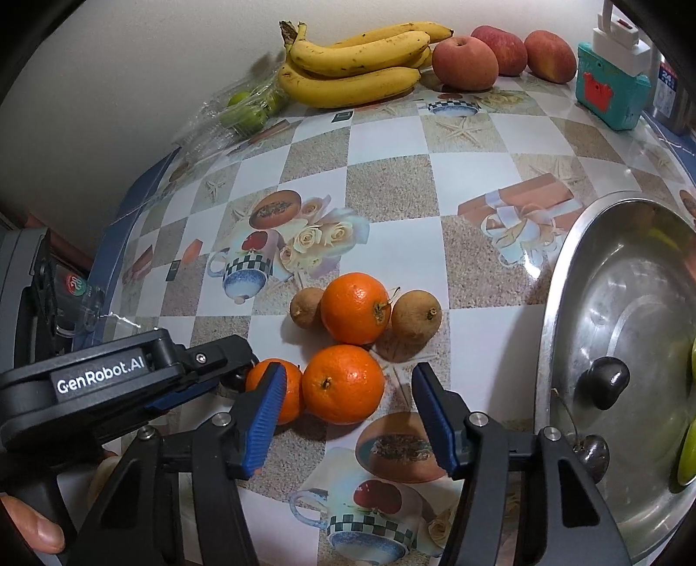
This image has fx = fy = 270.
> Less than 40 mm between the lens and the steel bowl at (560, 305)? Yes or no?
no
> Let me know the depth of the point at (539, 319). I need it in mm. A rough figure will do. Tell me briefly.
Looks like 118 mm.
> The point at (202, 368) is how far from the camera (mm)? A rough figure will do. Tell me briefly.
Estimated at 112 mm.
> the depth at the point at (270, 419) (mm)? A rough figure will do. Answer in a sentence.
I'd estimate 89 mm.
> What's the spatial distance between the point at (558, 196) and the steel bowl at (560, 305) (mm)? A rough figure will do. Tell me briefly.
About 101 mm.
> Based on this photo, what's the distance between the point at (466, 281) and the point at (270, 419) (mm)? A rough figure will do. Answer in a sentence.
It's about 122 mm.
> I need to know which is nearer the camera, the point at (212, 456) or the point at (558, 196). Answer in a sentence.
The point at (212, 456) sits closer.
